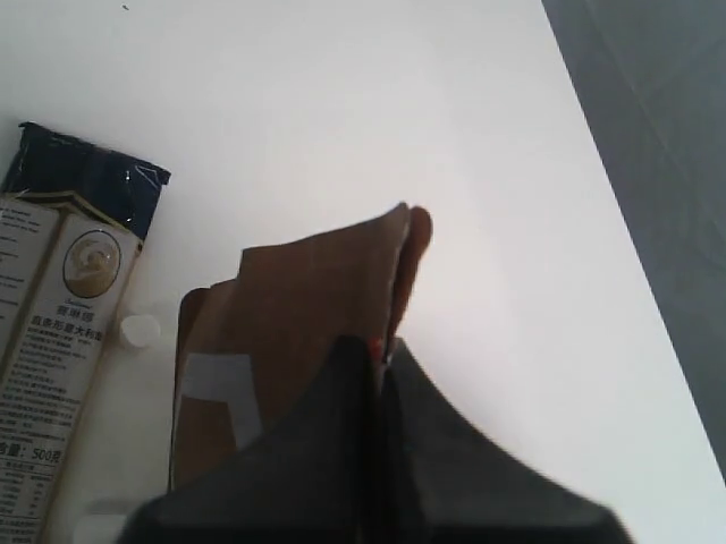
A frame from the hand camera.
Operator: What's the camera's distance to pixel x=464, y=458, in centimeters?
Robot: Roughly 7.0 cm
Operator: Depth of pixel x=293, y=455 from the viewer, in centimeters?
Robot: Roughly 7.0 cm
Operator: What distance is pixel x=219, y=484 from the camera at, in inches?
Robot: Roughly 2.4 in
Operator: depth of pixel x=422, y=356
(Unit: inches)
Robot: Roughly 17.0 in
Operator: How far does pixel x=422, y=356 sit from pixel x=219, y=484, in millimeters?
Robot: Roughly 380 mm
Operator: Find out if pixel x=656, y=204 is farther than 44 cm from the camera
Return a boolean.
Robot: True
